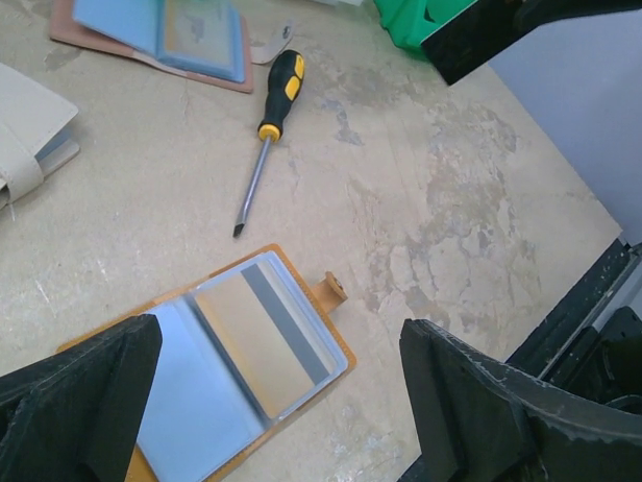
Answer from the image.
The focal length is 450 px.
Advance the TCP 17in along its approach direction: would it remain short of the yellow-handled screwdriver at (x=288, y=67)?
no
